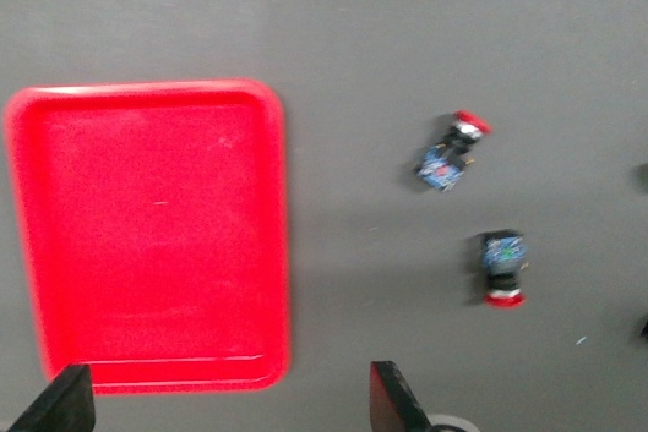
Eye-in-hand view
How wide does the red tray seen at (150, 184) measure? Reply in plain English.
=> The width of the red tray seen at (150, 184) is 27.5 centimetres.
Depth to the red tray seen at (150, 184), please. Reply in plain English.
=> The depth of the red tray seen at (150, 184) is 49.7 centimetres.
